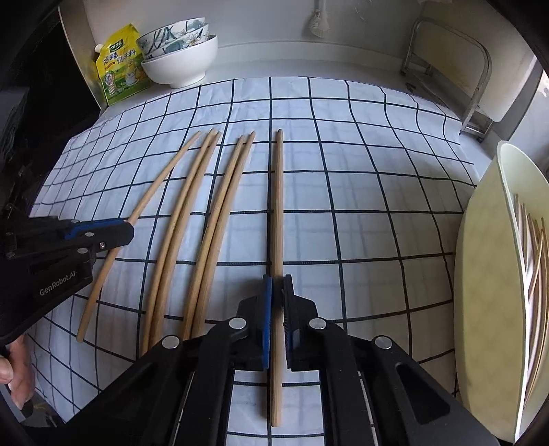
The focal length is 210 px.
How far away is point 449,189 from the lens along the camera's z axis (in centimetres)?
15.6

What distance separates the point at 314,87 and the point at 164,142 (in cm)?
18.6

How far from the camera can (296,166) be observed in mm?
172

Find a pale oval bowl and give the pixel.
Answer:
[480,240]

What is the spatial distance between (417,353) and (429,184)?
15.1 cm

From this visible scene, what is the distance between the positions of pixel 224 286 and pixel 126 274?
0.275 feet

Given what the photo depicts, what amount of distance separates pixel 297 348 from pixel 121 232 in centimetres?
14.7

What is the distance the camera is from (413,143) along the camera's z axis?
186 mm

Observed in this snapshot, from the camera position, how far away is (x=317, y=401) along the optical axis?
0.095 meters

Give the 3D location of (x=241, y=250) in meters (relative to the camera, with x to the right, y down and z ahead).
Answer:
(-0.023, 0.011, 0.141)

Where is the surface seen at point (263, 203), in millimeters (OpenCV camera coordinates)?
(-9, -23, 156)

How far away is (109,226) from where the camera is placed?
4.70 inches

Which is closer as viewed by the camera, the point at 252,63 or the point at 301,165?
the point at 301,165

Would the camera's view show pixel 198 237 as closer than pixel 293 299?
No

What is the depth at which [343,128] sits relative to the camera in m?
0.194

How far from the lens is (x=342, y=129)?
0.636ft

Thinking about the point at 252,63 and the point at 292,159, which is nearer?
the point at 292,159

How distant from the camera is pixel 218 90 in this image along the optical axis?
0.217m
